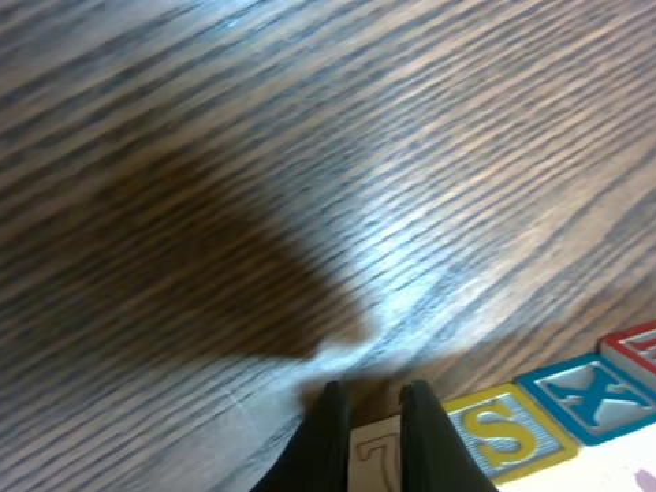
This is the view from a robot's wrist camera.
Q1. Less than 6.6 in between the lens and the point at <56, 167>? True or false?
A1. true

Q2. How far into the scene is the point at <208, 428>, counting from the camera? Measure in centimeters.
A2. 10.7 cm

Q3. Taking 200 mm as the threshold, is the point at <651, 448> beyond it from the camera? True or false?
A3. false

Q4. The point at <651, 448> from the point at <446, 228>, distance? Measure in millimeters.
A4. 76 mm

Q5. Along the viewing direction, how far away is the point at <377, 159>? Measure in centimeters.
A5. 9.5 cm

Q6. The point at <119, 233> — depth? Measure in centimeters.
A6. 8.9 cm

